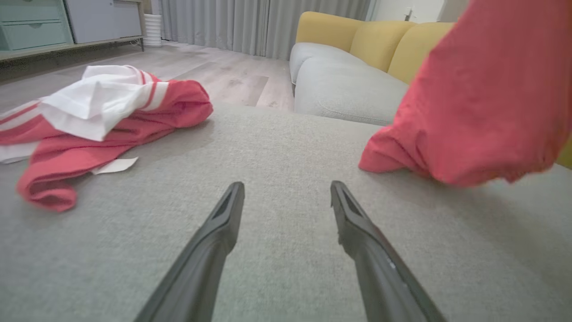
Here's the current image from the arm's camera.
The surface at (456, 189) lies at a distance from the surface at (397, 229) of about 0.127 m.
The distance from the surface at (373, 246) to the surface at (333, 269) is 0.105 m.
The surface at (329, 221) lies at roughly 0.198 m from the camera.
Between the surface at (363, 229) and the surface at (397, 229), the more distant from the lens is the surface at (397, 229).
